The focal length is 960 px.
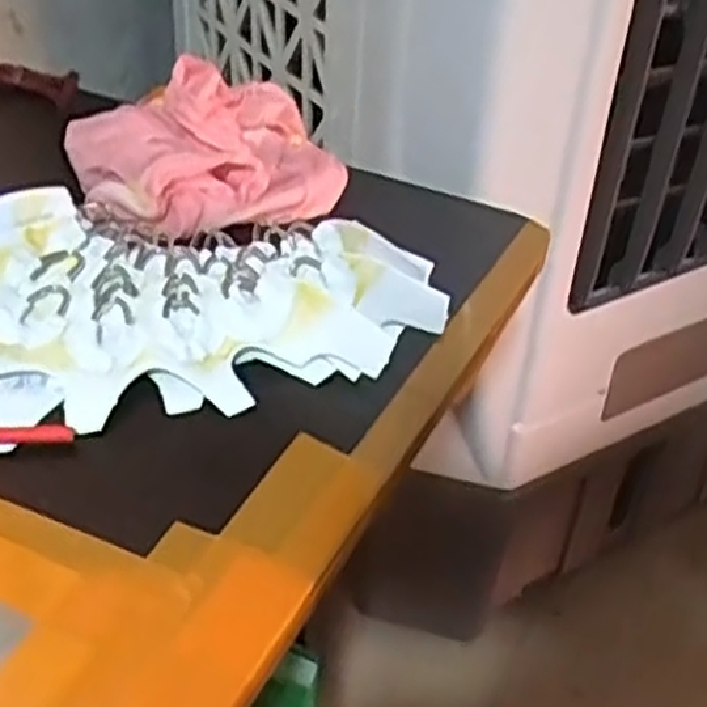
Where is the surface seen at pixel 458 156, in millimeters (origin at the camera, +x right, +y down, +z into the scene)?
(75, -140, 688)

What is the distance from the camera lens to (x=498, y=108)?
2.068 feet

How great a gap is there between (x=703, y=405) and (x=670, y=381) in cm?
11.0

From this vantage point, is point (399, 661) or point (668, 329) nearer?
point (668, 329)

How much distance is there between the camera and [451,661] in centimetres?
106.9

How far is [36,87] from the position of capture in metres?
0.64

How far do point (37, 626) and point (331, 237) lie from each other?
0.722 ft

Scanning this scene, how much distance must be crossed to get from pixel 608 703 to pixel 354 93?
761 millimetres

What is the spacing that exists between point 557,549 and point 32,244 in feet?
2.47

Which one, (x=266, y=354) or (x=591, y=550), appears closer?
(x=266, y=354)

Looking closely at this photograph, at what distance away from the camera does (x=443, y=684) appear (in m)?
1.06

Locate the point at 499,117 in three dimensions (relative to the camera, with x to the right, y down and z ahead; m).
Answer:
(0.096, -0.156, 0.638)

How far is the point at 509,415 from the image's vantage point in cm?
81.1

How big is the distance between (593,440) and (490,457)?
0.13 meters

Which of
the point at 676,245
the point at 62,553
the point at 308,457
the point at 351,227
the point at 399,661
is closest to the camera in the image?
the point at 62,553

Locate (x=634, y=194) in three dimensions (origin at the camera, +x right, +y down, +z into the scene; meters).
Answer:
(0.223, -0.126, 0.762)

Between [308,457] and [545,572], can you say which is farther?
[545,572]

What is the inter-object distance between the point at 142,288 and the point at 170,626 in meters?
0.18

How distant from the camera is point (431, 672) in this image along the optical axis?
1.06m

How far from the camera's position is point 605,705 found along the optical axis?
108.3 centimetres

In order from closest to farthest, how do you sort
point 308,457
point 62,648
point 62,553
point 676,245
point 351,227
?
point 62,648 → point 62,553 → point 308,457 → point 351,227 → point 676,245

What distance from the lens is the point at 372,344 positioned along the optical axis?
1.415 ft

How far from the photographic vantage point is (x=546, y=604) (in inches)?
43.35
